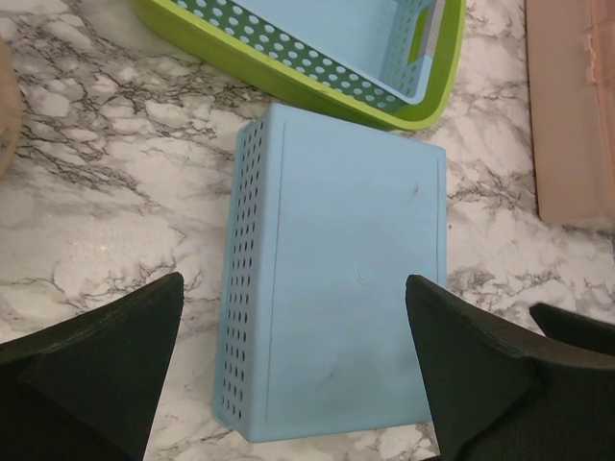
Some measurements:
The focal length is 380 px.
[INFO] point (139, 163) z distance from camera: 340 mm
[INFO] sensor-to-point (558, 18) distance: 546 mm
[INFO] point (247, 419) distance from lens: 273 mm
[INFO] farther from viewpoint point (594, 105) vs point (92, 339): Point (594, 105)
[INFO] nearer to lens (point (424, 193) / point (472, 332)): Point (472, 332)
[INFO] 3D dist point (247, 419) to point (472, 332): 231 mm
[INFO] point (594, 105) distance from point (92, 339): 610 mm
